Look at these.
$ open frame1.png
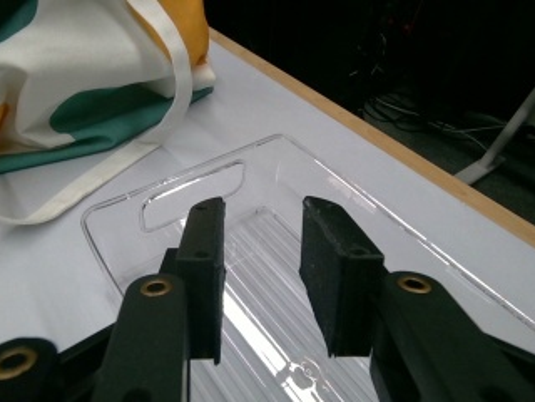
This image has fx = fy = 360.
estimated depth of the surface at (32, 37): 248 millimeters.
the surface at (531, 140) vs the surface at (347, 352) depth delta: 1711 millimeters.
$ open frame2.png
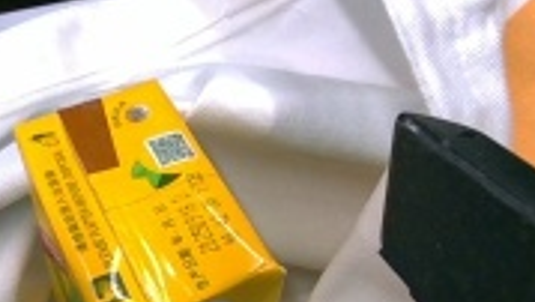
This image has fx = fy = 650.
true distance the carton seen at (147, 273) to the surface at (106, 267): 9 millimeters.
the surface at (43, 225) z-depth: 158 millimeters.
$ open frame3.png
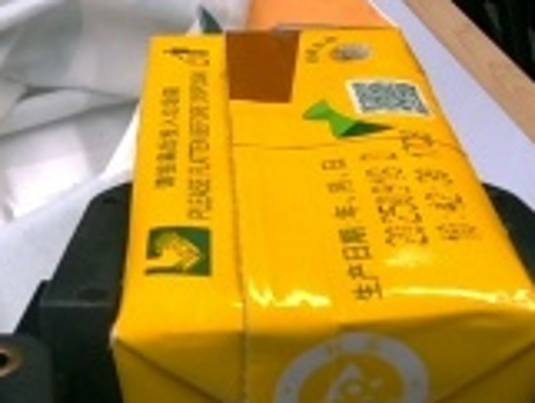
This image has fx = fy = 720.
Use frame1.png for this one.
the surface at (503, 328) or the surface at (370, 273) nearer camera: The surface at (370, 273).
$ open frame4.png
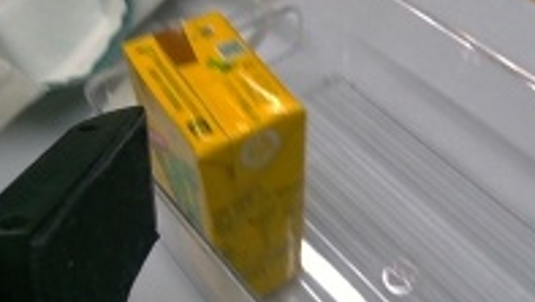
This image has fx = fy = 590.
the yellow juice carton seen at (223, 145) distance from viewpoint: 186 millimeters.
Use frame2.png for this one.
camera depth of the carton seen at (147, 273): 129 millimeters.
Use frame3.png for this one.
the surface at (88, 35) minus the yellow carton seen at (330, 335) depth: 321 millimeters.
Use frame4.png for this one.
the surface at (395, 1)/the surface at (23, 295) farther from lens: The surface at (395, 1).
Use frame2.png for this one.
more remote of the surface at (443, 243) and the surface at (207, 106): The surface at (207, 106).
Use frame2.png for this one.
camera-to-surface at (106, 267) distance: 128 millimeters.
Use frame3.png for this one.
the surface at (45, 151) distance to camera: 402 millimeters.
